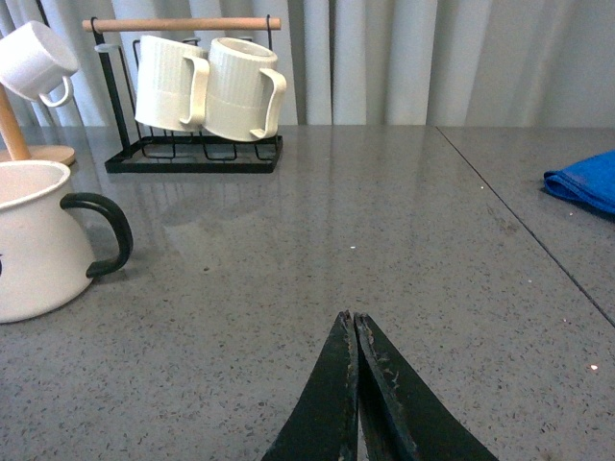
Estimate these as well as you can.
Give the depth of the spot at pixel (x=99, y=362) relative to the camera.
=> The spot at pixel (x=99, y=362) sits about 22.9 cm away.
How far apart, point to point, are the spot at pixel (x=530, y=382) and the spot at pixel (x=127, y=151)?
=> Approximately 55.6 cm.
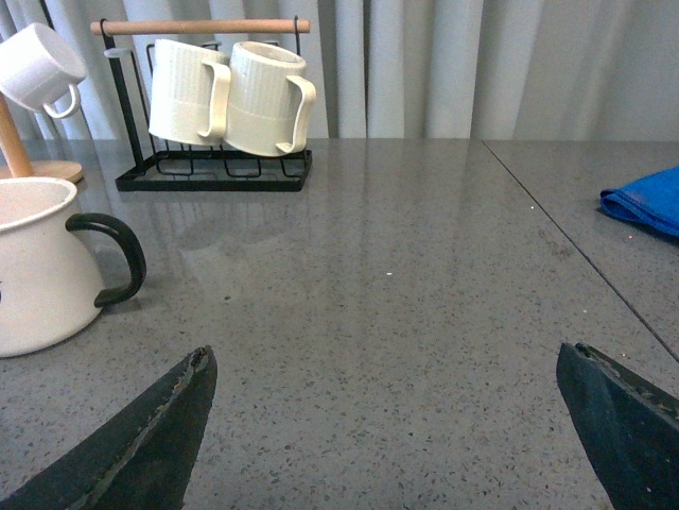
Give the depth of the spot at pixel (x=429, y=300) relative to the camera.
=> The spot at pixel (x=429, y=300) sits about 30.7 cm away.
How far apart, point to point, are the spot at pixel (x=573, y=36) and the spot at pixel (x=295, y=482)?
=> Approximately 73.5 cm.
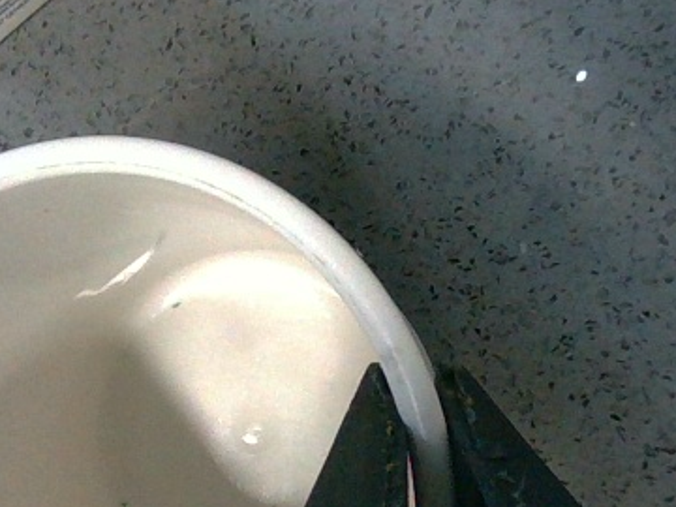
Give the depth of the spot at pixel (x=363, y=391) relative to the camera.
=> The spot at pixel (x=363, y=391) sits about 9.0 cm away.
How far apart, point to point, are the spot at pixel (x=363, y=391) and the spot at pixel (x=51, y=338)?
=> Approximately 7.5 cm.
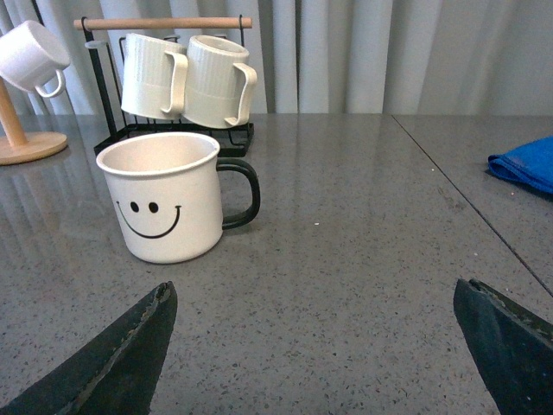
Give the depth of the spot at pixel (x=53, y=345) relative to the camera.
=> The spot at pixel (x=53, y=345) sits about 21.8 cm away.
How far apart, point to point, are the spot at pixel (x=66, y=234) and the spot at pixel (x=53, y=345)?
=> Approximately 13.8 cm.
